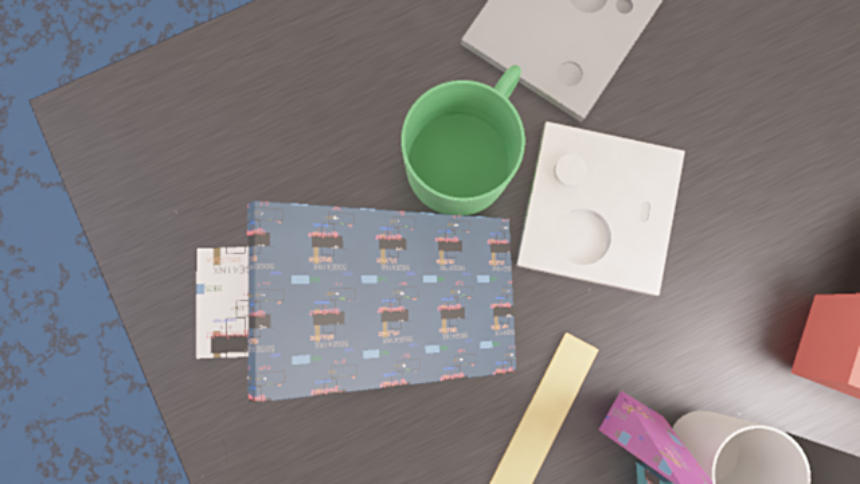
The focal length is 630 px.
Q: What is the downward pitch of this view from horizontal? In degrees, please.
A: 84 deg.
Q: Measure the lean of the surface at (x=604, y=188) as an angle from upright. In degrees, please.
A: 90 deg.
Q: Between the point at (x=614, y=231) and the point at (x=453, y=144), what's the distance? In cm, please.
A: 16.2 cm.
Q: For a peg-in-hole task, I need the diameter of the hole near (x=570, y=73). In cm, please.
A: 2.3 cm.
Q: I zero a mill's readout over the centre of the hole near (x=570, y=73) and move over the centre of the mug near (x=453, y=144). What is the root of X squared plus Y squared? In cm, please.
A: 13.0 cm.
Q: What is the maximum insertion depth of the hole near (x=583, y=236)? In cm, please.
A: 1.3 cm.
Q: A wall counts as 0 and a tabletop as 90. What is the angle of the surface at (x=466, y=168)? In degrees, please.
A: 90 deg.
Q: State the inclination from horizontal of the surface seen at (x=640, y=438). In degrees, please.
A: 90 deg.
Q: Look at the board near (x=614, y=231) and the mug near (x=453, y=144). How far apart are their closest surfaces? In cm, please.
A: 2.2 cm.
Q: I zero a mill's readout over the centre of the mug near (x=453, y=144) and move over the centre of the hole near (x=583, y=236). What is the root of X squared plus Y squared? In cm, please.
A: 12.7 cm.
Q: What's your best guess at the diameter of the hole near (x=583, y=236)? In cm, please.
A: 5.0 cm.
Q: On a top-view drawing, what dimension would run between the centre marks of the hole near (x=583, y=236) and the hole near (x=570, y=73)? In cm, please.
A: 14.8 cm.
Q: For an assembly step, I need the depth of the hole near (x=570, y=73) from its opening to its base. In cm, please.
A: 0.4 cm.
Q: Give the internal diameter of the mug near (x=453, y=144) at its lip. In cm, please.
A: 9.1 cm.
